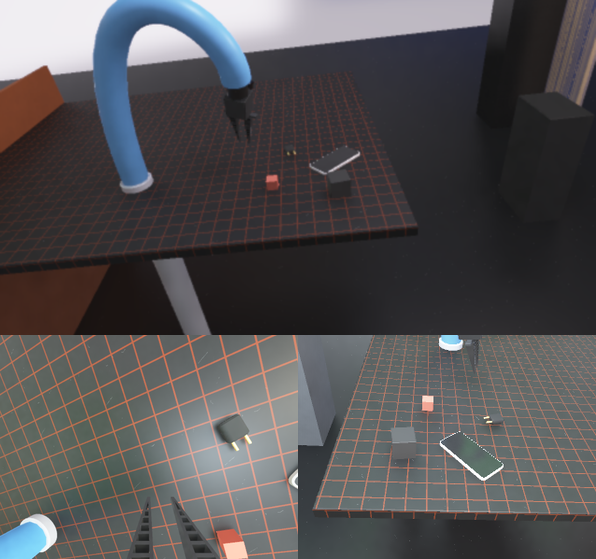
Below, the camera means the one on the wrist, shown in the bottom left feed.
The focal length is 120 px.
how to center the jaws on the block at (232, 544)? left or right, up or down, how much
Round it. Reply in plain English.

Correction is 12 cm to the right and 9 cm down.

Break down the path from the hand to the plug at (234, 430) into its three gripper-frame parts. Round it. Reply in plain English.

11 cm to the right, 7 cm up and 6 cm forward to reach the plug at (234, 430).

How far away along the pointing direction is the block at (232, 544) from the gripper fingertips? Round it. Reply in plain English.

1 cm.

